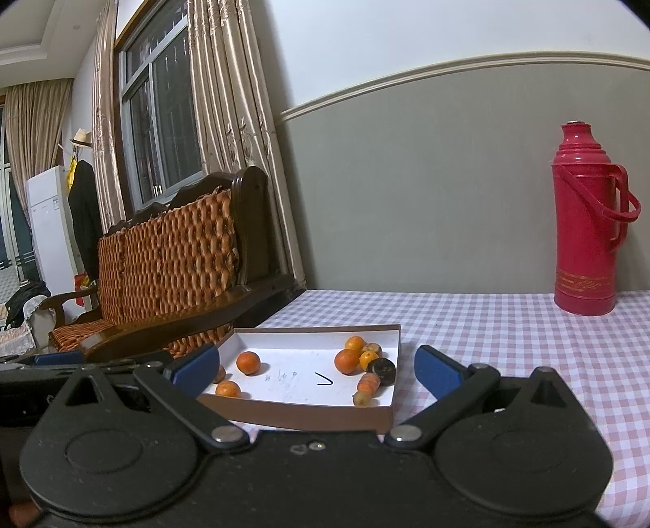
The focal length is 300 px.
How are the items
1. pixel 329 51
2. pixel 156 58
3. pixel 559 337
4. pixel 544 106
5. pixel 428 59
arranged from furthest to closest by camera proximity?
pixel 156 58, pixel 329 51, pixel 428 59, pixel 544 106, pixel 559 337

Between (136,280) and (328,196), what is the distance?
999 mm

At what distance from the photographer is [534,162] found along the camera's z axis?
0.510 m

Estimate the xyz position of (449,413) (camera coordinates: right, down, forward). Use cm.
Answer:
(3.2, 3.3, 6.3)

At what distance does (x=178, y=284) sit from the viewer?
991 mm

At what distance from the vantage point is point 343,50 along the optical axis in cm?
68.5

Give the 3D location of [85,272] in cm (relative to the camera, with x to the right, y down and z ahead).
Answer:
(-187.0, -2.7, 192.4)

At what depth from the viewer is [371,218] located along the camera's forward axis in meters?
0.789

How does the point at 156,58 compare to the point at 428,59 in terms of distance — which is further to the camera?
the point at 156,58

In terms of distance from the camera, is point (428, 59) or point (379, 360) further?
point (428, 59)

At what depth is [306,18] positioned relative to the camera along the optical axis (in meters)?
0.700

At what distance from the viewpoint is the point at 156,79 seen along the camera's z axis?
4.344ft

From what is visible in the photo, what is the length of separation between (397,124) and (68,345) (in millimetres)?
1598

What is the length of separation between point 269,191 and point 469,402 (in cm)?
88.1

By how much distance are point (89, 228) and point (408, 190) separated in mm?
2136

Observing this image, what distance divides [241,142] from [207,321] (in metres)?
0.572

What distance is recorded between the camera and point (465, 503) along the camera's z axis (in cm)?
3.5

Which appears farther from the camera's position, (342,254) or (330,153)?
(342,254)

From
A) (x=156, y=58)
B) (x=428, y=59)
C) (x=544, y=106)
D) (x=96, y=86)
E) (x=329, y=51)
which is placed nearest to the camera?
(x=544, y=106)

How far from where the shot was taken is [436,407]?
6.6 centimetres

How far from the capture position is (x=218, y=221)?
2.806 ft

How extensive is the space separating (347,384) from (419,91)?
26.16 inches

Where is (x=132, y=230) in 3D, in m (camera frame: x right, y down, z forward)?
(-0.924, -0.227, 1.299)
